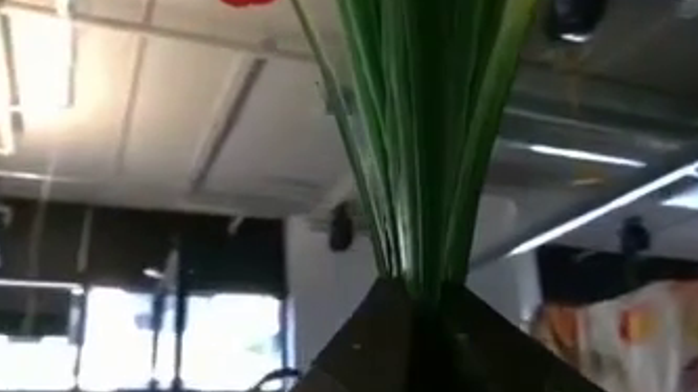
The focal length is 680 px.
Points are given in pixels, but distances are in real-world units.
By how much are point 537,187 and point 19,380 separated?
342.5cm

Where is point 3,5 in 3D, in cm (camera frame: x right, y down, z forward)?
(-146.5, -80.8, 288.1)

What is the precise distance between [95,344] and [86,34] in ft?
6.961

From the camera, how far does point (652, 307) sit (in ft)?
7.944

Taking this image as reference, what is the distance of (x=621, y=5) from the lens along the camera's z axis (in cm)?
313.3

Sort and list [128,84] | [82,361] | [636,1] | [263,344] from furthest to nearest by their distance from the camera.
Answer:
[263,344]
[82,361]
[128,84]
[636,1]

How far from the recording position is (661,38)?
3.386 m

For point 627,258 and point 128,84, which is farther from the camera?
point 627,258

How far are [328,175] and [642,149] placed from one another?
6.722 ft

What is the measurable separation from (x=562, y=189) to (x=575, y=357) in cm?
194.1

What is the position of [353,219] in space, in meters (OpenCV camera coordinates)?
(0.035, 0.181, 5.329)

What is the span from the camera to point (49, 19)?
9.873 feet

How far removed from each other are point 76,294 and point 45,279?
0.232 meters

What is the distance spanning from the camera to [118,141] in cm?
410.7

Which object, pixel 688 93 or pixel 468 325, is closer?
pixel 468 325

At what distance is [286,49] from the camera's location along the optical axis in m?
3.445

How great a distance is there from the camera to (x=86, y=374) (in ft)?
13.920

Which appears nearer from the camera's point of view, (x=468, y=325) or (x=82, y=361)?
(x=468, y=325)

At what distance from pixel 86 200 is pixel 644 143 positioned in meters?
3.684

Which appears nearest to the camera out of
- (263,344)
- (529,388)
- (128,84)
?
(529,388)

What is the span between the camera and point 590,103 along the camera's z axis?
3843 mm

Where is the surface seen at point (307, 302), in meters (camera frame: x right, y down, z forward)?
(-0.318, 0.816, 5.198)

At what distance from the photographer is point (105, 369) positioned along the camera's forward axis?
14.122 feet
